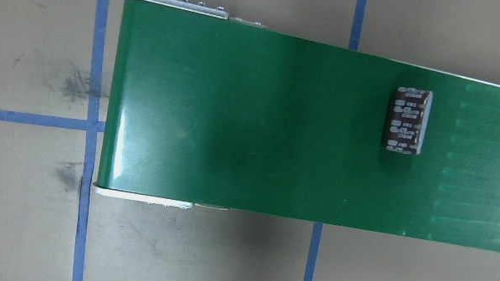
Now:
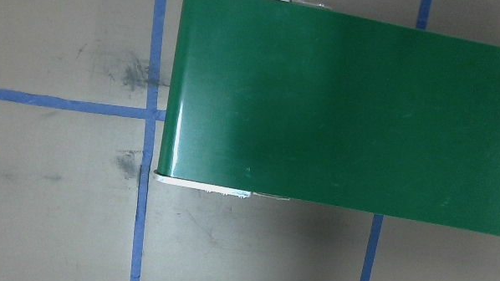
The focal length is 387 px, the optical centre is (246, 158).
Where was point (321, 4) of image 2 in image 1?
[258, 23]
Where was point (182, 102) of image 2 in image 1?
[122, 113]
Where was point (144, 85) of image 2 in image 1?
[85, 97]
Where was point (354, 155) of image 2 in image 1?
[291, 165]
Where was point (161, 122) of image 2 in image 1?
[102, 133]
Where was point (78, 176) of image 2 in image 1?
[14, 189]
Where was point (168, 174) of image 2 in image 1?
[108, 186]
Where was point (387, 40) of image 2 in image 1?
[320, 58]
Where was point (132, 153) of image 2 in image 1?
[72, 165]
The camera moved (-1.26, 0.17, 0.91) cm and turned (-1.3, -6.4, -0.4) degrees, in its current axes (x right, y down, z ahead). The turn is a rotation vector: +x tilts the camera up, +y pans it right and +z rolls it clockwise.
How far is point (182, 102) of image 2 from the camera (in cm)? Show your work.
Match in image 1: (122, 113)
Lens distortion: small
Corrected for the turn = (122, 113) rotated by (1.3, 6.4, 0.4) degrees = (168, 105)
Parallax in x = 168 - 182 = -14 px
Pixels from centre = 168 - 246 = -78 px
Depth = (focal length * move right - pixels from centre * move ahead) / parallax = (387 * (-1.26) - (-78) * 0.91) / (-14) = (-487.62 - (-70.98)) / (-14) = -416.64 / (-14) = 29.8 cm
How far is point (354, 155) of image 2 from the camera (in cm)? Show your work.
Match in image 1: (291, 165)
Lens distortion: small
Corrected for the turn = (291, 165) rotated by (1.3, 6.4, 0.4) degrees = (336, 157)
Parallax in x = 336 - 354 = -18 px
Pixels from centre = 336 - 246 = 90 px
Depth = (focal length * move right - pixels from centre * move ahead) / parallax = (387 * (-1.26) - 90 * 0.91) / (-18) = (-487.62 - 81.9) / (-18) = -569.52 / (-18) = 31.6 cm
